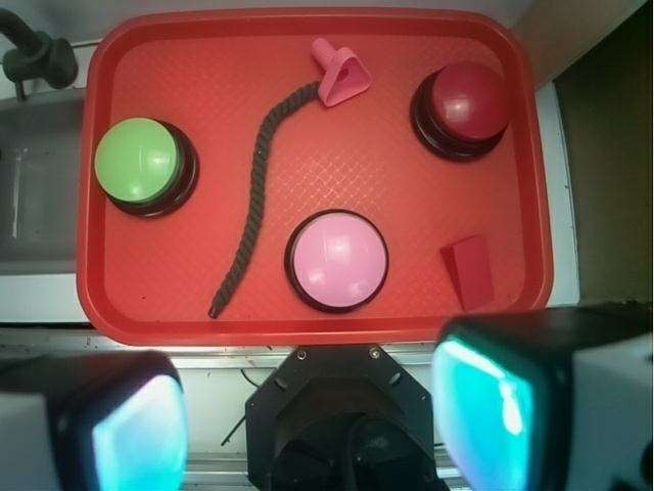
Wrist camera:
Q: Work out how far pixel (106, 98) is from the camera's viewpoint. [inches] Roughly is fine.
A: Roughly 12 inches
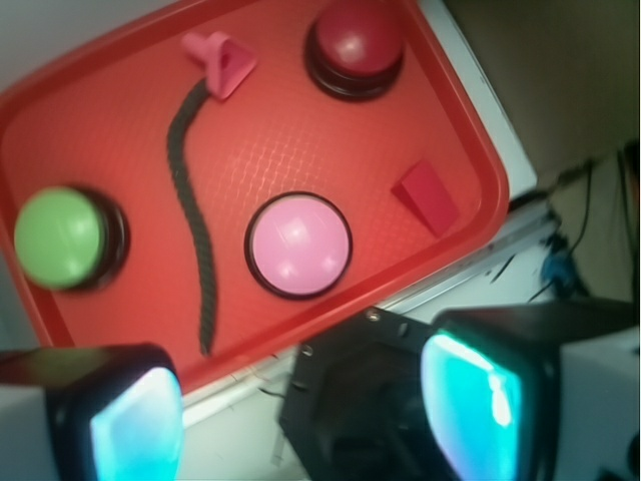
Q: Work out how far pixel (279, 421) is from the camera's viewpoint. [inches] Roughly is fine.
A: Roughly 10 inches
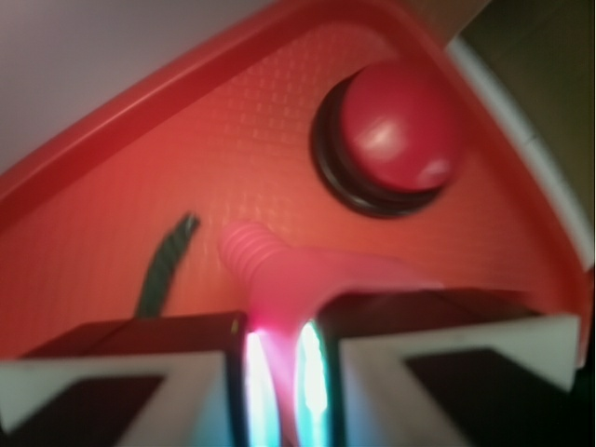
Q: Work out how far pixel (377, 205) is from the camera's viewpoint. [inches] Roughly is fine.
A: Roughly 7 inches
